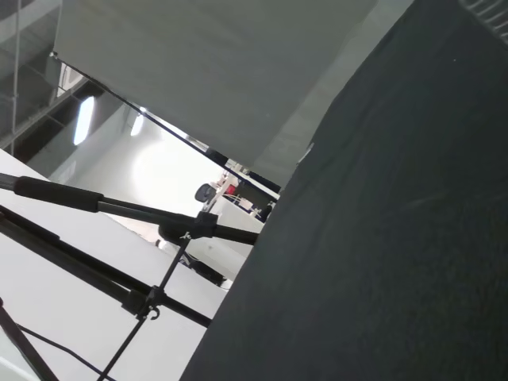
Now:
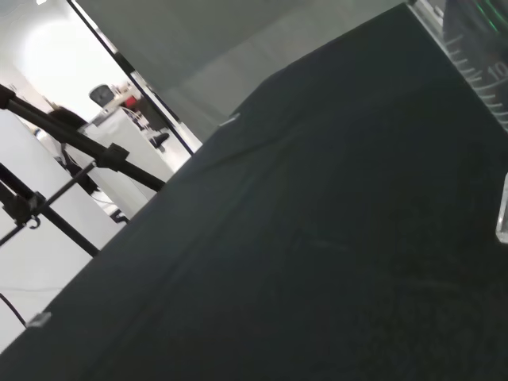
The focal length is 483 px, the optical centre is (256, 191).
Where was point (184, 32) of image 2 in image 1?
[254, 105]
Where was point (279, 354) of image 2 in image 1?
[393, 342]
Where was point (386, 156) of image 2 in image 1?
[466, 87]
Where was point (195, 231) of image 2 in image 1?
[289, 260]
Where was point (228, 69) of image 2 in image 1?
[304, 123]
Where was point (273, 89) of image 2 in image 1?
[339, 106]
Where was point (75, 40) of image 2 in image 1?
[171, 154]
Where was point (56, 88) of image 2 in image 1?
[167, 201]
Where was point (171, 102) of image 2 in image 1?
[262, 174]
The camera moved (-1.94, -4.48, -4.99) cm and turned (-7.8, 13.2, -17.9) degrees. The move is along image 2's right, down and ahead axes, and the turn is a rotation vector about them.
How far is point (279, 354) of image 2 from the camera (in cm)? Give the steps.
In image 1: (393, 342)
Lens distortion: small
With the camera's turn undone = (393, 342) rotated by (7.8, -13.2, 17.9) degrees = (238, 286)
Disparity in y = 286 − 354 = -68 px
Pixels from centre = 286 − 191 = 95 px
Depth = (focal length × move down − pixels from centre × move ahead) ÷ disparity = (483 × (-4.48) − 95 × (-4.99)) ÷ (-68) = (-2163.84 − (-474.05)) ÷ (-68) = -1689.79 ÷ (-68) = 24.8 cm
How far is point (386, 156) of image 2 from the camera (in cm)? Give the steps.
In image 1: (466, 87)
Lens distortion: small
With the camera's turn undone = (466, 87) rotated by (7.8, -13.2, 17.9) degrees = (379, 78)
Disparity in y = 78 − 156 = -78 px
Pixels from centre = 78 − 191 = -113 px
Depth = (focal length × move down − pixels from centre × move ahead) ÷ disparity = (483 × (-4.48) − (-113) × (-4.99)) ÷ (-78) = (-2163.84 − 563.87) ÷ (-78) = -2727.71 ÷ (-78) = 35.0 cm
